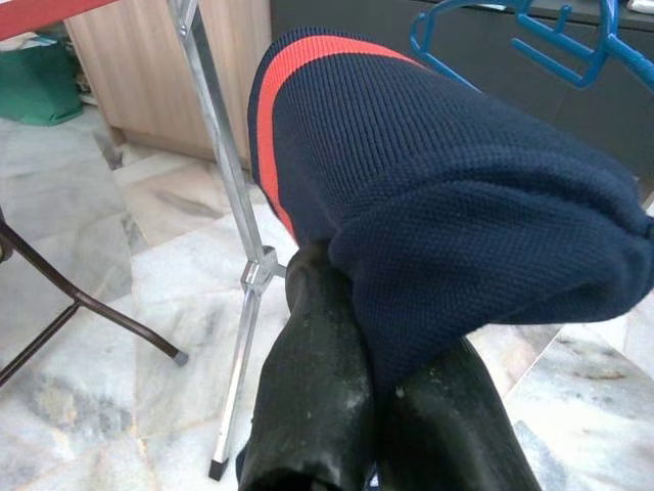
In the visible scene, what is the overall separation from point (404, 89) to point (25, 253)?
2.703 feet

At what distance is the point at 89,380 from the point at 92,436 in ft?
0.39

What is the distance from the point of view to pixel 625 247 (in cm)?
6.4

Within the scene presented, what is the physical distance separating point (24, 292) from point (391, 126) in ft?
3.76

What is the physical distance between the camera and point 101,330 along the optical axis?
90.1 centimetres

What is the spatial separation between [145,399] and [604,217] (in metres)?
0.89

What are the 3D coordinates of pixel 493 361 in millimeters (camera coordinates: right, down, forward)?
(358, 243, 898)

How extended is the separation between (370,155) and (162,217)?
119.2 centimetres

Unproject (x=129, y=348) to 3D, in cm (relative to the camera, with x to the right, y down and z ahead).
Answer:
(-42.7, 21.0, 87.6)

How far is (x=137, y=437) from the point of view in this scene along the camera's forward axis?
75.5 centimetres

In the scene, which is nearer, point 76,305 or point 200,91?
point 200,91

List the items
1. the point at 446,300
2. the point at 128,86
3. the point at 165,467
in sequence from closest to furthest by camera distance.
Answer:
the point at 446,300 → the point at 165,467 → the point at 128,86

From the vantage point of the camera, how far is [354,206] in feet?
0.23

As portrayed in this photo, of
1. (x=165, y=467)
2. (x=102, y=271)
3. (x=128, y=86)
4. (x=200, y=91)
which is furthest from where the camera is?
(x=128, y=86)

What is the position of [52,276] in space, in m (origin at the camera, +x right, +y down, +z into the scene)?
(-0.506, 0.048, 0.748)

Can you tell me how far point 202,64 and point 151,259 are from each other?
0.74m

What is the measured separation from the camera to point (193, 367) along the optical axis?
0.85 metres

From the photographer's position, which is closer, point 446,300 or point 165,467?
point 446,300

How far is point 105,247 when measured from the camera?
1070 millimetres

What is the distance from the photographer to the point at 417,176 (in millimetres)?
61

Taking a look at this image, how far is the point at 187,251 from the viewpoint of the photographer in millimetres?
1077

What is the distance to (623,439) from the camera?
0.80 meters

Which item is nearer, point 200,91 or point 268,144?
point 268,144
